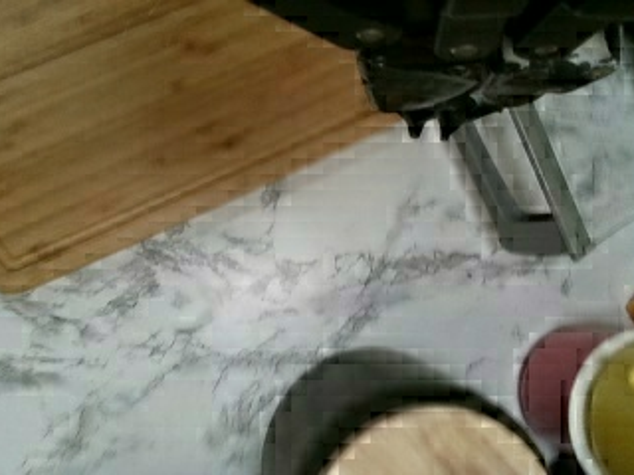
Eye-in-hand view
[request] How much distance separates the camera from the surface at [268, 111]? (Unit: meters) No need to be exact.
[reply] The depth is 0.45 m.
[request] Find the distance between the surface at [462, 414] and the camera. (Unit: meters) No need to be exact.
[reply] 0.31 m, roughly.
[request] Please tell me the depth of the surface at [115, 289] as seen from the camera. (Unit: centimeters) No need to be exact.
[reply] About 44 cm.
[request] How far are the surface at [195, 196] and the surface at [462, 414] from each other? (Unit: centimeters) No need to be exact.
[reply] ~24 cm
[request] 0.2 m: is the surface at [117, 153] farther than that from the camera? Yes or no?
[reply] Yes.
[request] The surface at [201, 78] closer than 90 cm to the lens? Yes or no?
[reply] Yes.
